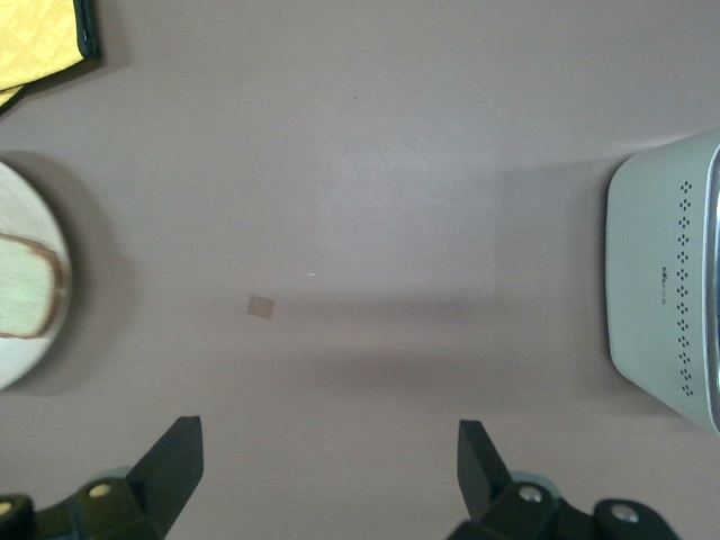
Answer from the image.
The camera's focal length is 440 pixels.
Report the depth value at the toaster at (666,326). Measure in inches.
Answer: Its depth is about 14.2 inches.
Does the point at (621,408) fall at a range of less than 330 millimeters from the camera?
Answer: no
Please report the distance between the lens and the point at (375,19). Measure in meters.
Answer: Its depth is about 0.473 meters.
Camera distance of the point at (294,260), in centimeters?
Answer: Roughly 50.8 centimeters from the viewpoint.
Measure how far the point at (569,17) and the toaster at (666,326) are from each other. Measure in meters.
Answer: Estimated: 0.331 meters.
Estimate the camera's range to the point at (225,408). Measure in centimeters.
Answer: The camera is 53.3 centimeters from the point at (225,408).
